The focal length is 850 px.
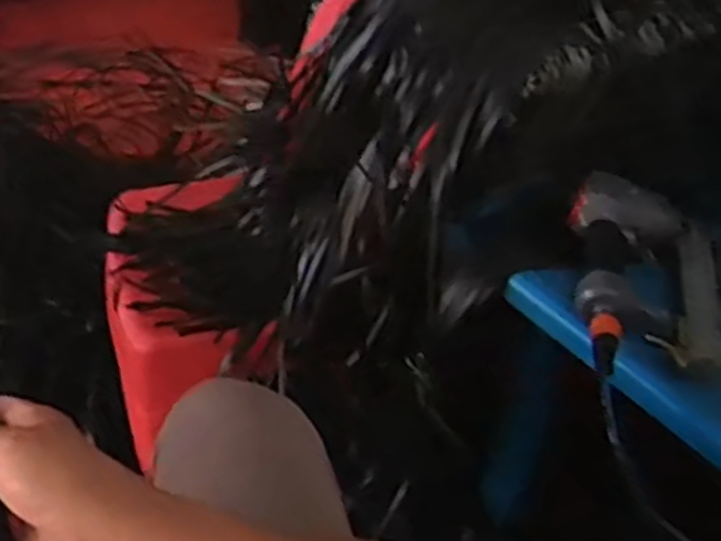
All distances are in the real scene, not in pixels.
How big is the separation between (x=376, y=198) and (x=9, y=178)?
3.426 feet

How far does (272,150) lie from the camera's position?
1.36 m

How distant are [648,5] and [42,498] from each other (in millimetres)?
850

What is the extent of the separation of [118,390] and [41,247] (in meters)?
0.47

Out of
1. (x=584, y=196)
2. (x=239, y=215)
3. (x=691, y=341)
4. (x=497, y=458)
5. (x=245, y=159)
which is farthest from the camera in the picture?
(x=245, y=159)

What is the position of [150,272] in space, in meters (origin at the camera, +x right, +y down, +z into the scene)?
(-0.279, 0.003, 1.120)

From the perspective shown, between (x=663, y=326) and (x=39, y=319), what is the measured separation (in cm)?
99.6

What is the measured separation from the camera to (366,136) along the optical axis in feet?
3.19

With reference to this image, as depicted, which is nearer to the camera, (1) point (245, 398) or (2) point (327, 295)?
(1) point (245, 398)

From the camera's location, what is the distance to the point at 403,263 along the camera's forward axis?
3.078 ft

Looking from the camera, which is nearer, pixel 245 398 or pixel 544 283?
pixel 245 398

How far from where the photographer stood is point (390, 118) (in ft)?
3.03

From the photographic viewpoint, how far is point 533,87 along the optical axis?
896mm

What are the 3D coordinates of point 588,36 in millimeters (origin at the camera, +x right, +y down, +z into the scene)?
(251, -257, 932)

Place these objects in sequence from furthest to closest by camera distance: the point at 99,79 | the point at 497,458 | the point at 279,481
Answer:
the point at 99,79 > the point at 497,458 > the point at 279,481

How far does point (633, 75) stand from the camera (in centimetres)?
94.7

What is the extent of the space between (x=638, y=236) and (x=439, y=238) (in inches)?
8.25

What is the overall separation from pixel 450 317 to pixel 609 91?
32.5 cm

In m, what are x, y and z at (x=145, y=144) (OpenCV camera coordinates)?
(-0.500, -0.293, 1.965)

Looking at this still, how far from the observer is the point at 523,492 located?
1.07 m

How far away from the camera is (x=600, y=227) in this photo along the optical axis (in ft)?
2.92

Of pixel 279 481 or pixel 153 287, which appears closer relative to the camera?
pixel 279 481

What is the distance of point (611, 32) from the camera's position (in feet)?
2.97
